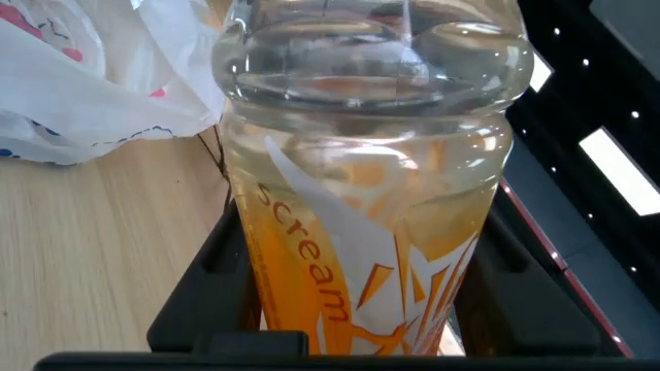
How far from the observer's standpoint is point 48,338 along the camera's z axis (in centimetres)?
15.8

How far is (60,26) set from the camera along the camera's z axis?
275 mm

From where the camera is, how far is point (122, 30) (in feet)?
0.91

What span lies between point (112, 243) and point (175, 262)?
0.182 feet

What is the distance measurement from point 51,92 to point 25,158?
0.180 ft

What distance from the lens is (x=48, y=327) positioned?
16.0 cm

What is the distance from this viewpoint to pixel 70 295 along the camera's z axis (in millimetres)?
178

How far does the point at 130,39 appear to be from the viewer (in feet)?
0.90

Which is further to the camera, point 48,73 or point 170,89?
point 170,89

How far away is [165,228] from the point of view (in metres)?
0.28

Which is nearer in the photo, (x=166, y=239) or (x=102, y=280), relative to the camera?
(x=102, y=280)

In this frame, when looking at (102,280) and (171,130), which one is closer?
(102,280)

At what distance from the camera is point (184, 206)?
32.5 cm

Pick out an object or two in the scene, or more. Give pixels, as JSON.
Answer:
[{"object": "clear plastic bottle", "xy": [360, 155]}]

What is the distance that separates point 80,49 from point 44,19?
0.101 feet

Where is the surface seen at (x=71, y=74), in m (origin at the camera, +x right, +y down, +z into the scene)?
(-0.137, -0.059, 0.178)

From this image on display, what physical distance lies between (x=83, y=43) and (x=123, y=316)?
0.23 meters

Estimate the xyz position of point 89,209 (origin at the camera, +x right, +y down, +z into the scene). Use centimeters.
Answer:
(-15.9, 1.6, 22.1)
